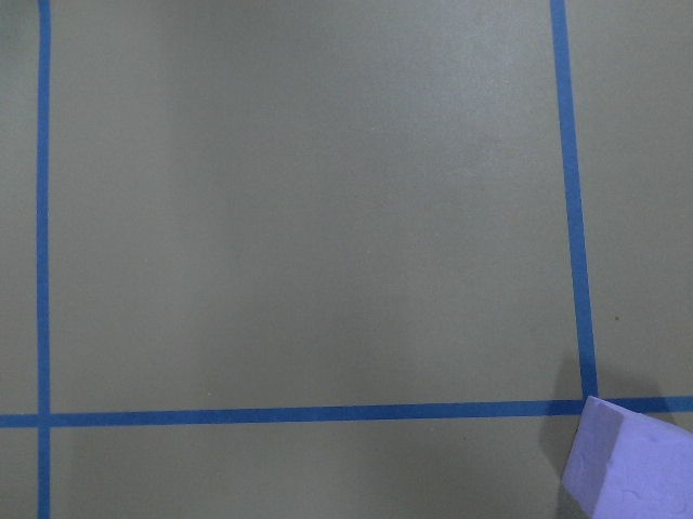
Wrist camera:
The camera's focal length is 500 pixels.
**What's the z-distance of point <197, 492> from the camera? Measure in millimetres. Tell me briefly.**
Somewhere near 357 millimeters.

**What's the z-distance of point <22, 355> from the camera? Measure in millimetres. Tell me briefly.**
Somewhere near 383 millimeters.

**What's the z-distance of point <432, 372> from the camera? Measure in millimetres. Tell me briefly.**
Somewhere near 345 millimeters.

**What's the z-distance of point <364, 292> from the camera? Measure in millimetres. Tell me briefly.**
Somewhere near 355 millimeters.

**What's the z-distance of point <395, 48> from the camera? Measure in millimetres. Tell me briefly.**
Somewhere near 368 millimeters.

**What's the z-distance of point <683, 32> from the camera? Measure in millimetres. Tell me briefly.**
Somewhere near 342 millimeters.

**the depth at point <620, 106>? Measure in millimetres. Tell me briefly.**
Around 344 millimeters.

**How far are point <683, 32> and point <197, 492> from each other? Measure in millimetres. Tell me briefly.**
About 469 millimeters apart.

